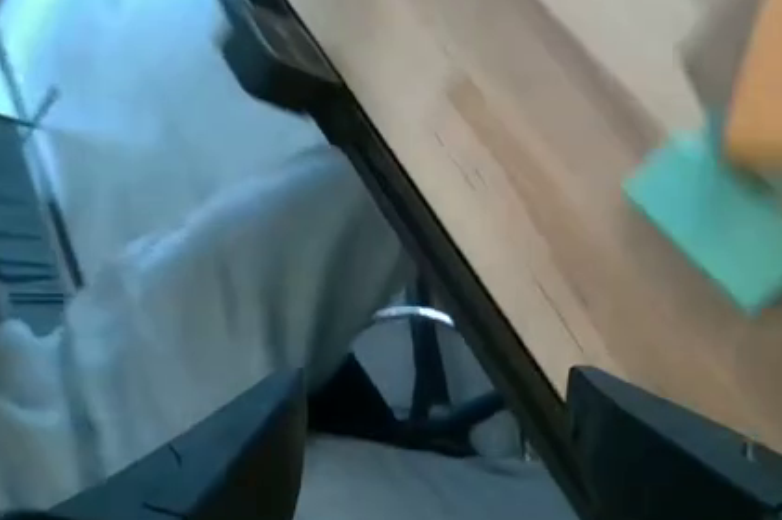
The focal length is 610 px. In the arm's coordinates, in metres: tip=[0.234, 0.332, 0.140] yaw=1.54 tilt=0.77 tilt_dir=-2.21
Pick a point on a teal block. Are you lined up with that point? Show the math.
Teal block: pixel (719, 218)
Where the gripper would land if it went straight down: (663, 353)
Offset right in the image ≈ 0.023 m
Offset up in the image ≈ 0.046 m
Image right, in the arm's axes = (cos(yaw), sin(yaw)) = (cos(1.54), sin(1.54)) = (0.031, 1.000)
Image up, in the arm's axes = (-sin(yaw), cos(yaw)) = (-1.000, 0.031)
Move = offset right * image right + offset up * image up = 0.023 * (0.031, 1.000) + 0.046 * (-1.000, 0.031) = (-0.045, 0.024) m
Target = tip + move = (0.234, 0.332) + (-0.045, 0.024) = (0.189, 0.356) m
Distance to move = sqrt((-0.045)^2 + 0.024^2) = 0.051 m
Lined up (within 0.02 m)? 0.051 >= 0.02, so no
